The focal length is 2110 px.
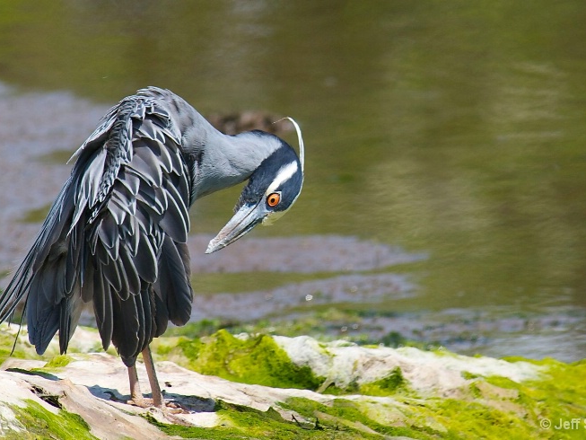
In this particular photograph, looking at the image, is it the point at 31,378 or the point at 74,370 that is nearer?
the point at 31,378

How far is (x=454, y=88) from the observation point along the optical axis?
30418 mm

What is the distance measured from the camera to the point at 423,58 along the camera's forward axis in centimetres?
3298

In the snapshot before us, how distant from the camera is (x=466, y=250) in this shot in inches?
807

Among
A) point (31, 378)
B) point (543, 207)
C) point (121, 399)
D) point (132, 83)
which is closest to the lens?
point (31, 378)

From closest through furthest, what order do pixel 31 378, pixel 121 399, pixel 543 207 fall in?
pixel 31 378 → pixel 121 399 → pixel 543 207

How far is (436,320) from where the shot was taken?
58.2ft

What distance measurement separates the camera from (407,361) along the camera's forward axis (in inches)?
477

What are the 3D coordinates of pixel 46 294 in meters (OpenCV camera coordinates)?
(-1.17, 0.35, 9.98)

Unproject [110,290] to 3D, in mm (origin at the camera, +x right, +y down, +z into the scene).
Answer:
(-825, 319, 9566)

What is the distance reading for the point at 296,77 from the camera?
32.2 meters

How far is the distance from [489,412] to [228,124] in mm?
16661

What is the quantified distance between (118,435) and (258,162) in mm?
3094

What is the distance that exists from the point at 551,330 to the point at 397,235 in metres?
4.36

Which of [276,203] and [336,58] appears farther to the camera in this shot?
[336,58]

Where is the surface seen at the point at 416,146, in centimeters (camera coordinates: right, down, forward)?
(153, -91, 2620)

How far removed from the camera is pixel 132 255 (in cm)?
947

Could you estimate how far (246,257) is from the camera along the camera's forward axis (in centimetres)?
2103

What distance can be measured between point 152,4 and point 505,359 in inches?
1156

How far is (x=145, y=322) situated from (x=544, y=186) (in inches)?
558

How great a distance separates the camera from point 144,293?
9.58m

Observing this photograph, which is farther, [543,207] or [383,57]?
[383,57]

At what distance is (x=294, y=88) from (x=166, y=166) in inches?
840
